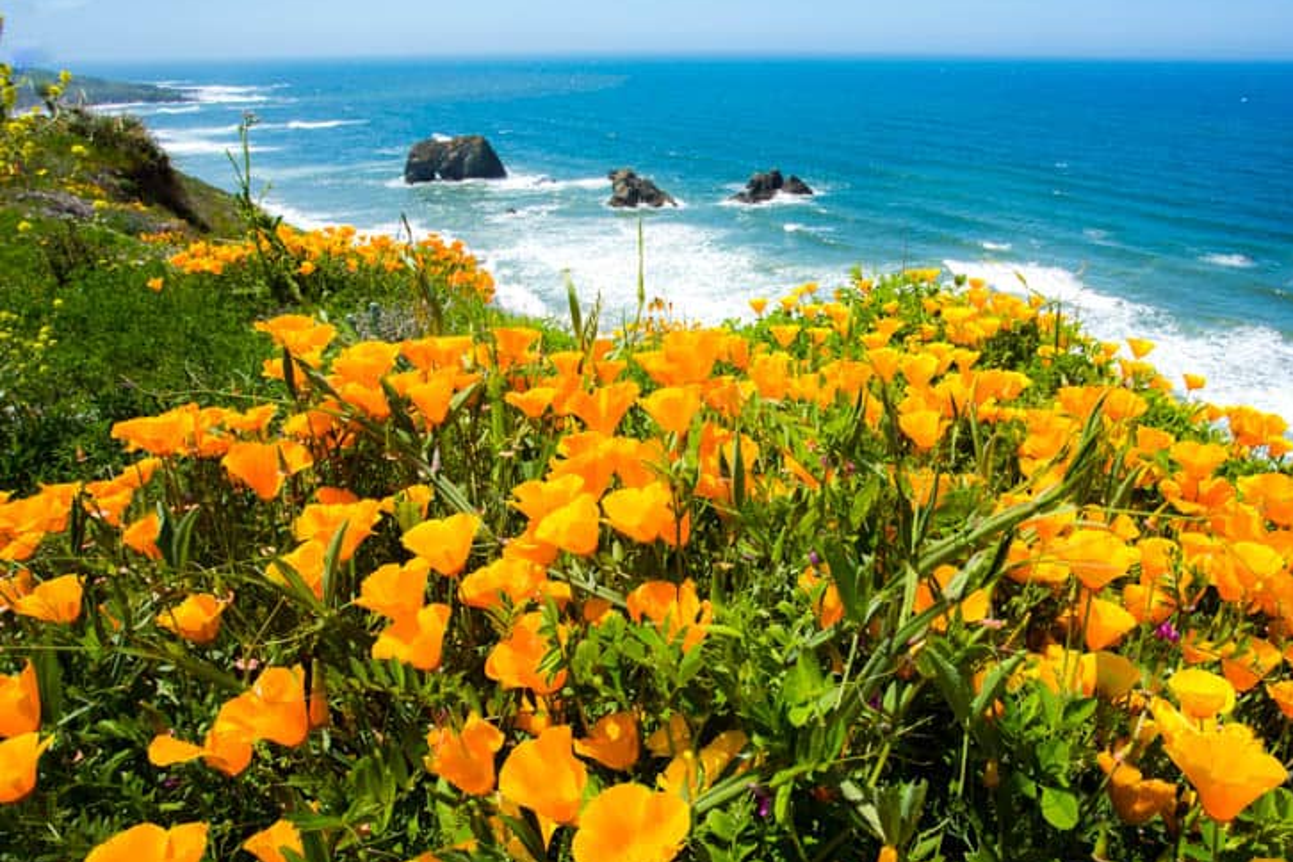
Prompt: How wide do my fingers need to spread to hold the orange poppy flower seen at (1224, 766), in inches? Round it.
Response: I'd estimate 2 inches.

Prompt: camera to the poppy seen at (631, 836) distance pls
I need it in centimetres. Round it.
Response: I'd say 40 centimetres.

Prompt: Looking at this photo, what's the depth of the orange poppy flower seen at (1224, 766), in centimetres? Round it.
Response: 40 centimetres or so.

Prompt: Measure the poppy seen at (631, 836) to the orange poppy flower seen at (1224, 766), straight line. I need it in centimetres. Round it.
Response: It comes to 27 centimetres.

